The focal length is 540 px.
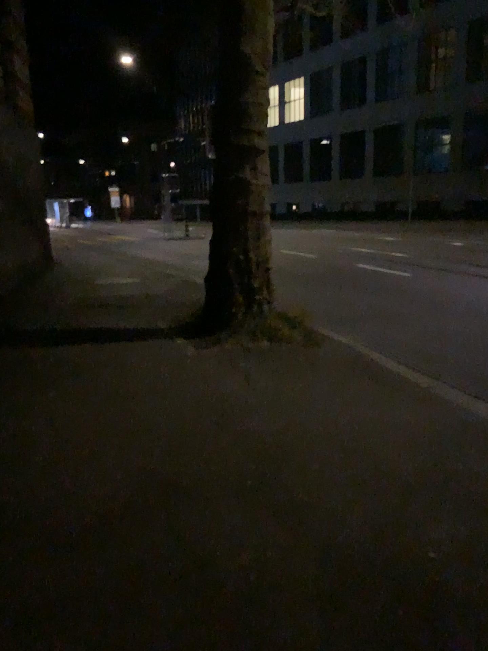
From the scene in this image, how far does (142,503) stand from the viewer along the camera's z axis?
2842 millimetres

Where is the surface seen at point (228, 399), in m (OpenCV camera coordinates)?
(-0.11, 0.65, 4.40)

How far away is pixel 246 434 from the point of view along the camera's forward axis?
3732 mm

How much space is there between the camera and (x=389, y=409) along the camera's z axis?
4.26 metres

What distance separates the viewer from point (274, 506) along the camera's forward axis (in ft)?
9.30

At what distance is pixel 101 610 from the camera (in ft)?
6.79

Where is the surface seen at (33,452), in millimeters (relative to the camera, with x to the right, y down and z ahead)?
(-1317, 842, 3416)

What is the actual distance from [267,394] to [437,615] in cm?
257

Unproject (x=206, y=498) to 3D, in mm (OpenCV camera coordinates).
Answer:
(-198, 960, 2904)

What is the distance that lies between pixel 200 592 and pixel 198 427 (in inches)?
67.3

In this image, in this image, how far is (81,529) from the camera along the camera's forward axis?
260 cm

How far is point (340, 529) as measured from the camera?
104 inches

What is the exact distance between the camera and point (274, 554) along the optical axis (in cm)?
242

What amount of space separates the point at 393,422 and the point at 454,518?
1.30 meters

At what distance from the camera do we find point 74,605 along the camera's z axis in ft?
6.88

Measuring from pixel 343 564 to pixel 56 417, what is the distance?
2458 millimetres

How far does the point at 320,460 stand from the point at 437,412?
4.46 ft
